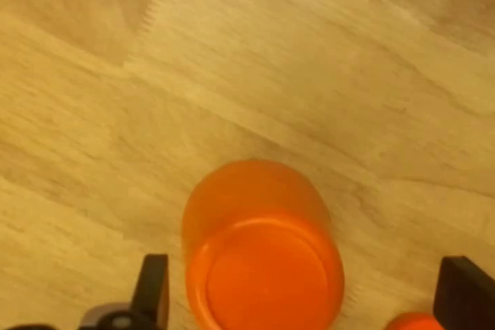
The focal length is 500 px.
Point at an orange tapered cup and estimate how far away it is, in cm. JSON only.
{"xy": [264, 283], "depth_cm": 17.5}
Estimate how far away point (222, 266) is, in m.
0.17
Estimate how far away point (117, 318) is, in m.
0.11
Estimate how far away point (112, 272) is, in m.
0.27
